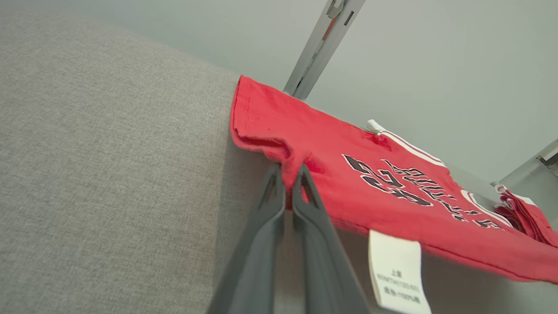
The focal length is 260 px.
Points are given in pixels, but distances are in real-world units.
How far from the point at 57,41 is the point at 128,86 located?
0.106 m

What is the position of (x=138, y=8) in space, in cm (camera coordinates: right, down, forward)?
(-32.3, -34.4, 57.4)

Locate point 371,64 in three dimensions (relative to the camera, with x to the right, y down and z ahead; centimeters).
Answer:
(25.6, -25.5, 69.1)

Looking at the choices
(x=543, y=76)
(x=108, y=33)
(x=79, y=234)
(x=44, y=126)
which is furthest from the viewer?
(x=543, y=76)

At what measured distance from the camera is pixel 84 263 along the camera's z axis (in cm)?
14.9

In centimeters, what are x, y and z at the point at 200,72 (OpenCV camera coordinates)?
(-11.1, -12.1, 35.7)

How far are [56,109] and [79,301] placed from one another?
0.537ft

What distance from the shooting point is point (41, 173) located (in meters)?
0.172

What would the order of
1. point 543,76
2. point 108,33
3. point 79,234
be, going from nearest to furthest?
1. point 79,234
2. point 108,33
3. point 543,76

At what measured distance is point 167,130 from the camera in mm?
246

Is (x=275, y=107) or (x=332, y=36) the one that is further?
(x=332, y=36)

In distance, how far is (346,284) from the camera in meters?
0.061

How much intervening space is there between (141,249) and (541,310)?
1.598 feet

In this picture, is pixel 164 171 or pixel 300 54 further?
pixel 300 54

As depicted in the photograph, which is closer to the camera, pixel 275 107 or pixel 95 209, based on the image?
pixel 95 209

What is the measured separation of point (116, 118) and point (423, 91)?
79.8cm

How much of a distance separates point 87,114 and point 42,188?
81 millimetres

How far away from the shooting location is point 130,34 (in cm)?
36.4

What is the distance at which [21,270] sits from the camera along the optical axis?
13.4 centimetres

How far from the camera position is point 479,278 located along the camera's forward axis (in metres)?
0.292

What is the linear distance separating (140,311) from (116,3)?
676 millimetres

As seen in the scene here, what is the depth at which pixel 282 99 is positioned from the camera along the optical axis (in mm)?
378

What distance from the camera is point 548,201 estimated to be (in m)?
2.177
